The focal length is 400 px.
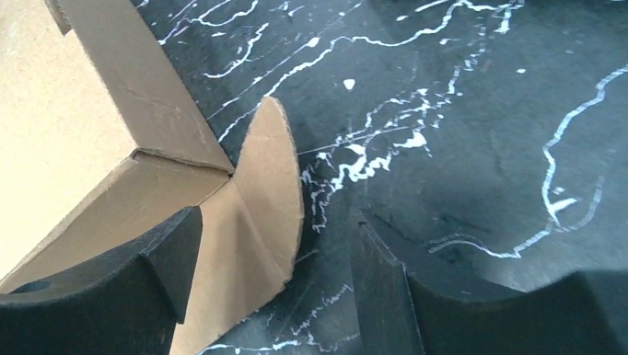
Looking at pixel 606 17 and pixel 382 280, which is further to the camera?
pixel 606 17

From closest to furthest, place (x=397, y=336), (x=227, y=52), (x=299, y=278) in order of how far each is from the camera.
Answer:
(x=397, y=336) → (x=299, y=278) → (x=227, y=52)

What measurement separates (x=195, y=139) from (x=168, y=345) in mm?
85

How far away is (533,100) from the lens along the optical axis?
144 millimetres

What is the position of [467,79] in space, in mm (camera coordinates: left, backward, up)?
(-57, -152, 37)

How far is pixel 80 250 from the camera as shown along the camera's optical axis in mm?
148

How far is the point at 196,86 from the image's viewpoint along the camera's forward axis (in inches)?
7.72

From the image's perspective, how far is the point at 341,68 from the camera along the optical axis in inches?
6.71

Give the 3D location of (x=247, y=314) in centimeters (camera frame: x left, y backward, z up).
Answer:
(2.8, -16.6, -5.7)

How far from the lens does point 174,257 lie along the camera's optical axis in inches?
4.39

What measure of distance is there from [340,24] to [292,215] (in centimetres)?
8.6

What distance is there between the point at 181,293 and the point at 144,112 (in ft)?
0.22

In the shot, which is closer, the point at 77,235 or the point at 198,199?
the point at 77,235

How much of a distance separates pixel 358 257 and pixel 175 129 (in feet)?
0.28

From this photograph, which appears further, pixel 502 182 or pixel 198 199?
pixel 198 199

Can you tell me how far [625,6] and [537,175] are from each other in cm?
6.3

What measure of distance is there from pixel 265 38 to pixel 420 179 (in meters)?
0.10

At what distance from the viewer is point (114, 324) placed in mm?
73

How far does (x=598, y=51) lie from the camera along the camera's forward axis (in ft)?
0.46

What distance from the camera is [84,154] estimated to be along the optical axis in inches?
5.17

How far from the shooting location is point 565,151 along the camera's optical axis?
0.14m

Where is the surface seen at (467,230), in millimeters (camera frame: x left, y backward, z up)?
(-55, -146, -19)

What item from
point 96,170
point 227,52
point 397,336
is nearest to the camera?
point 397,336
